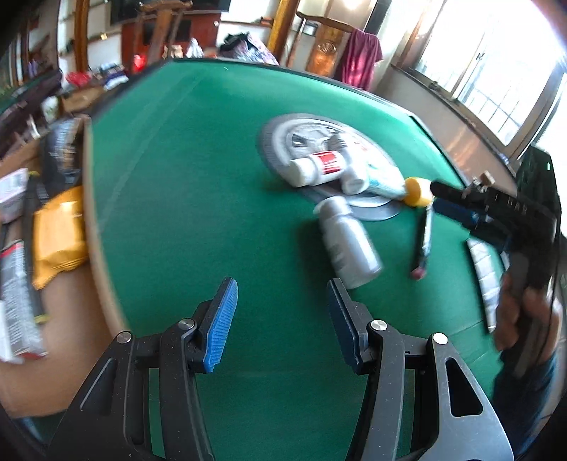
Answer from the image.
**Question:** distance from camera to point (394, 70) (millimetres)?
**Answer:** About 1390 millimetres from the camera.

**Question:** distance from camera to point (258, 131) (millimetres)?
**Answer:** About 284 millimetres from the camera.

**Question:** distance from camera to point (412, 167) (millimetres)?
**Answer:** About 353 millimetres from the camera.

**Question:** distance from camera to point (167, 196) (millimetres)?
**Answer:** About 190 millimetres from the camera.

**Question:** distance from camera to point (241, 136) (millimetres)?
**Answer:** About 268 millimetres from the camera.

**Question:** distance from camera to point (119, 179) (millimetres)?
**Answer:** About 186 millimetres from the camera.

